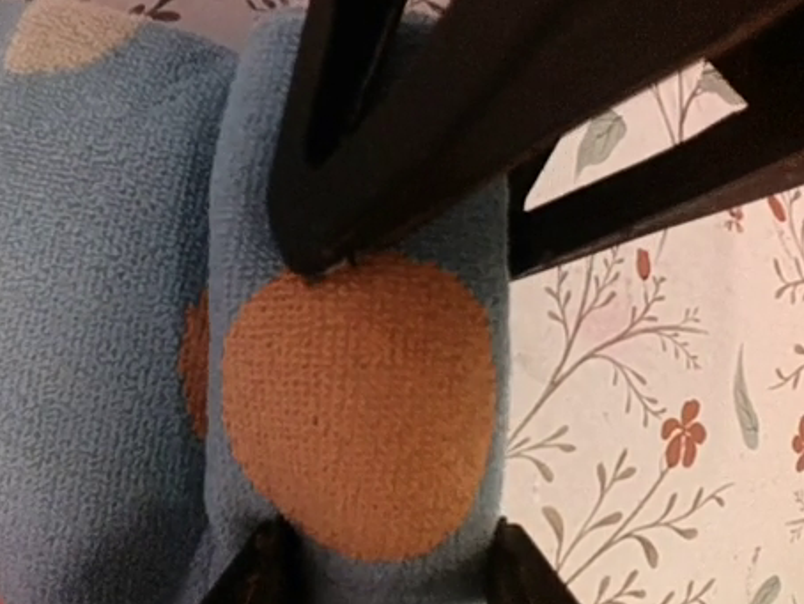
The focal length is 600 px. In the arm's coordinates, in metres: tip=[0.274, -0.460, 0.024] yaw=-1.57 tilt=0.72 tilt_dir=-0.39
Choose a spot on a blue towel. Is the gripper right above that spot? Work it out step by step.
Blue towel: pixel (96, 376)
Spot straight below the gripper: (390, 548)
Offset right in the picture ≈ -0.049 m
Offset up in the picture ≈ 0.029 m
Picture right, in the arm's axes = (cos(yaw), sin(yaw)) = (cos(-1.57), sin(-1.57)) = (0.001, -1.000)
Picture up, in the arm's axes = (-sin(yaw), cos(yaw)) = (1.000, 0.001)
Move = offset right · picture right + offset up · picture up = -0.049 · (0.001, -1.000) + 0.029 · (1.000, 0.001) = (0.029, 0.049) m
New position = tip + move = (0.274, -0.460) + (0.029, 0.049) = (0.303, -0.411) m
Distance to move = √(0.029² + 0.049²) = 0.057 m
Lined up (within 0.02 m)? 0.057 ≥ 0.02, so no
